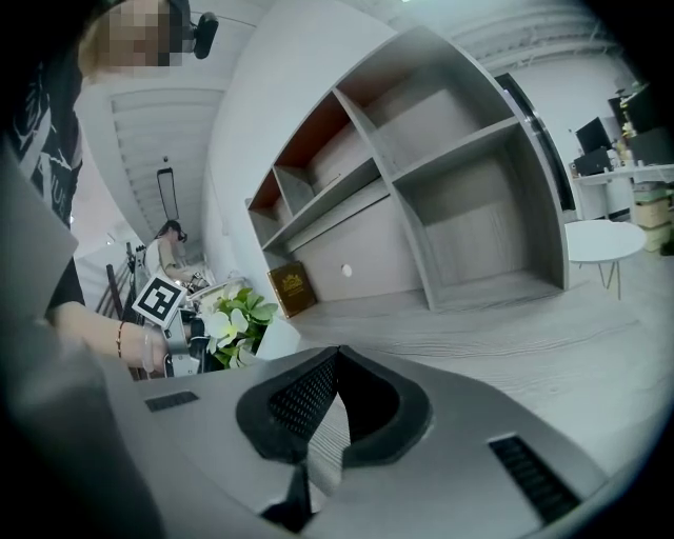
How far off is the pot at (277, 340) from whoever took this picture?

0.214 m

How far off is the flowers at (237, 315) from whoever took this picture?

0.172 m

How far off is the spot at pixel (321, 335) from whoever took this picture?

0.400 m

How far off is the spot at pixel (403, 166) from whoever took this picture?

0.344 m

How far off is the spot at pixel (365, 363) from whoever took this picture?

0.081 m

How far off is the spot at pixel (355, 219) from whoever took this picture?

0.483 m

